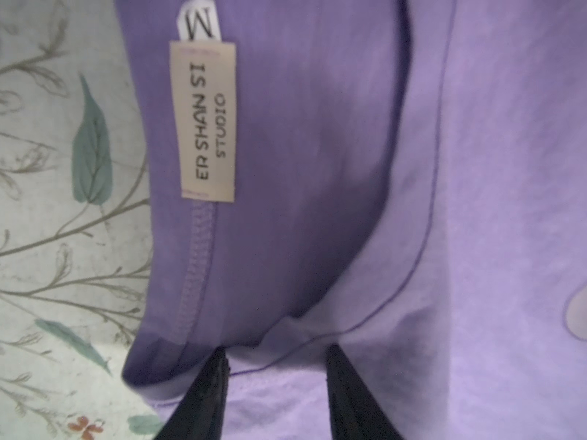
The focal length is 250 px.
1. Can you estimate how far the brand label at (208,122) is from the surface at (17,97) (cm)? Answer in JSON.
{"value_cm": 5.7}
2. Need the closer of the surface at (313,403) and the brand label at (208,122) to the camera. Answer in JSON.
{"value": "brand label at (208,122)"}
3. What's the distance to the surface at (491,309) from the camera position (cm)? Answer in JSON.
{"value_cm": 9.2}
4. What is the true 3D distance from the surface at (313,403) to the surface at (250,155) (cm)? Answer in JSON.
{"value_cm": 9.5}
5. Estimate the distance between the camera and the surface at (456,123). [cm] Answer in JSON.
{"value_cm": 7.3}
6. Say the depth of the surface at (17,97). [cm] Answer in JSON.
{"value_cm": 6.6}
